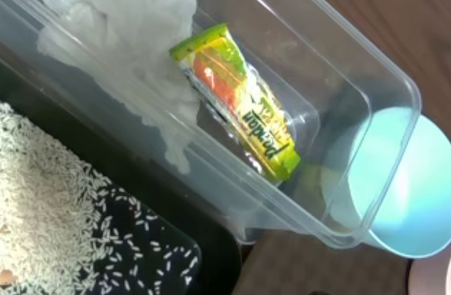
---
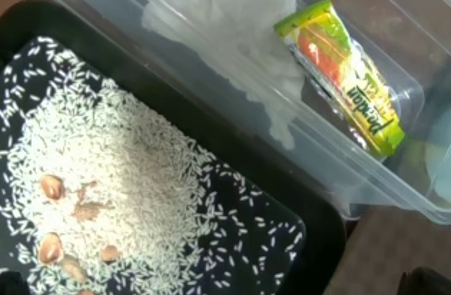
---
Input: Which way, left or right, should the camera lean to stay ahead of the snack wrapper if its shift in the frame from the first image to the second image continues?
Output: right
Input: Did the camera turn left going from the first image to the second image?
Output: yes
